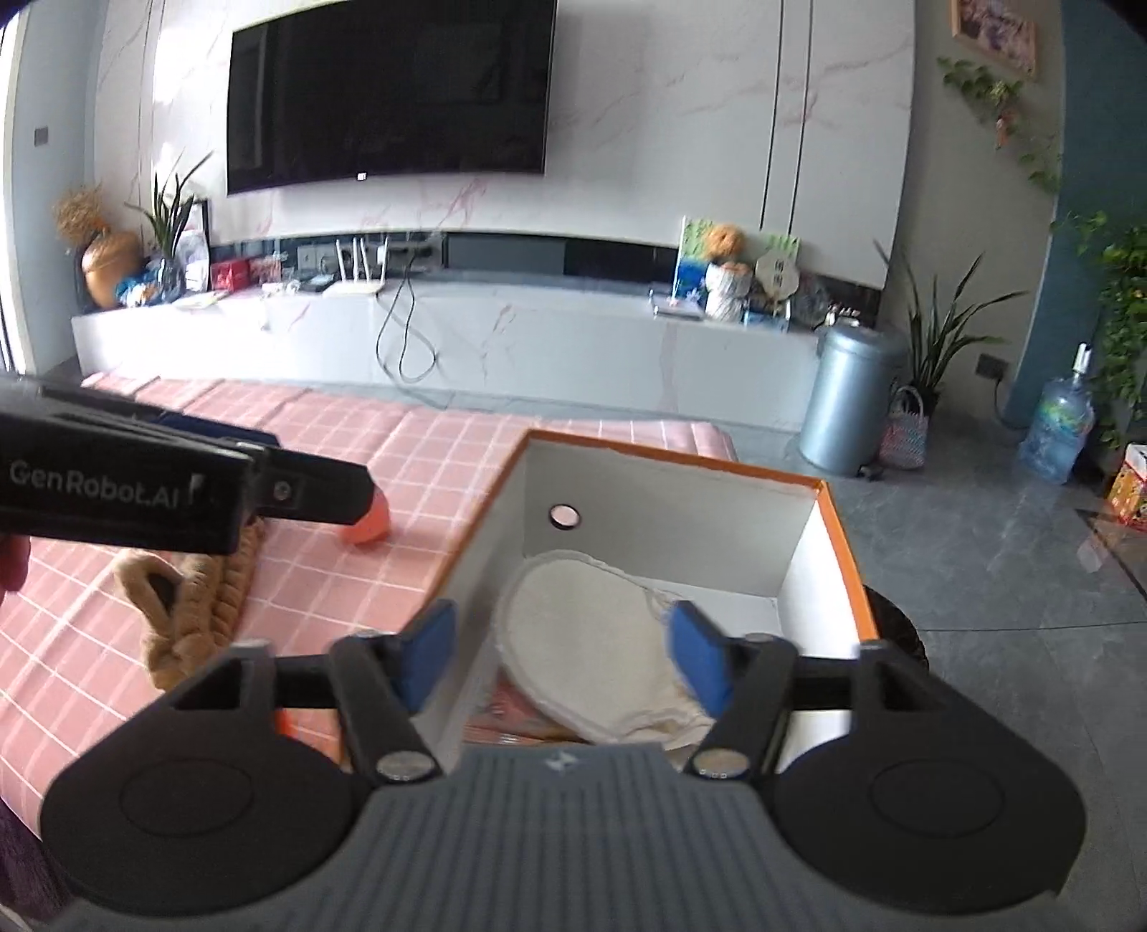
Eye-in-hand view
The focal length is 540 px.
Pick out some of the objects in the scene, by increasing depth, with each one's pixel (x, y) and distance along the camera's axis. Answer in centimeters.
- brown plush toy: [191, 611]; 27.6 cm
- white cloth item: [585, 642]; 28.8 cm
- white storage box: [755, 549]; 36.7 cm
- orange ball: [376, 525]; 40.4 cm
- black television: [360, 89]; 127.0 cm
- gray trash can: [846, 417]; 129.5 cm
- woven handbag: [903, 446]; 138.0 cm
- brown plush toy: [724, 243]; 141.7 cm
- green potted plant: [937, 333]; 144.1 cm
- green potted plant: [168, 215]; 151.2 cm
- white router: [345, 287]; 158.2 cm

